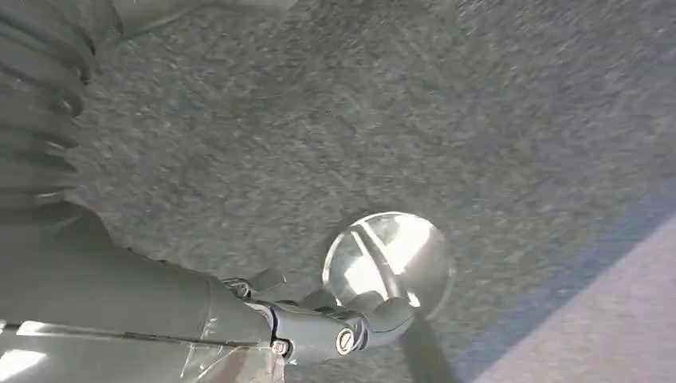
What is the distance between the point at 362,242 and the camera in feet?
2.927

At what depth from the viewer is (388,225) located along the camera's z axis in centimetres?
90.0

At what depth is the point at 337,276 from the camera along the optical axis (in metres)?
0.897

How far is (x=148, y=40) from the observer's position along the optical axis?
2.575ft

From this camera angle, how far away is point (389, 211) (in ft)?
2.985

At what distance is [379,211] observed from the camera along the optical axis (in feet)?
2.981
